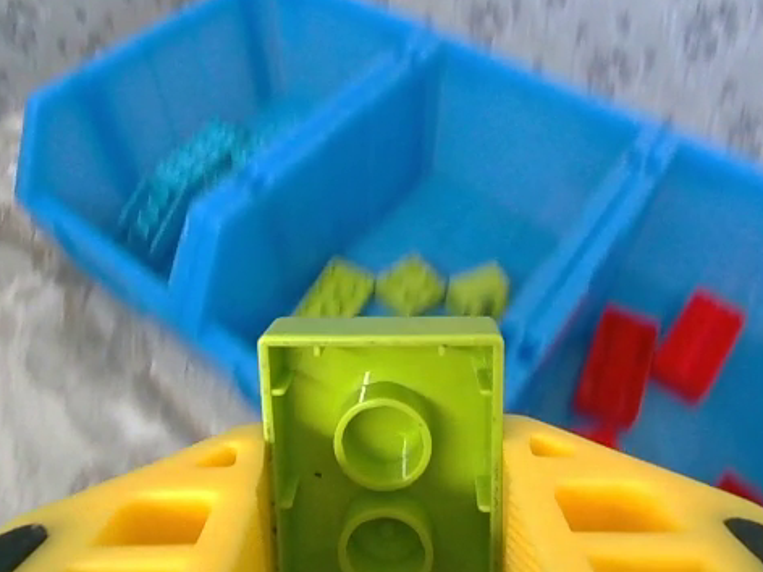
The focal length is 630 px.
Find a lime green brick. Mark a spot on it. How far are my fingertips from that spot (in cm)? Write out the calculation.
Where the fingertips would meet: pixel (382, 454), depth ≈ 9.3 cm
Lime green brick: pixel (411, 286), depth ≈ 38.5 cm
Ahead = object depth - fingertip depth = 38.5 - 9.3 = 29.2 cm
Right of the fingertips ≈ 2.1 cm
Down from the fingertips ≈ 0.8 cm
Total distance = √(ahead² + right² + down²) = √(29.2² + 2.1² + 0.8²) = 29.3 cm
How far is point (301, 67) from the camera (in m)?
0.500
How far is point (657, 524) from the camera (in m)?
0.065
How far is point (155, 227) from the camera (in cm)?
41.6
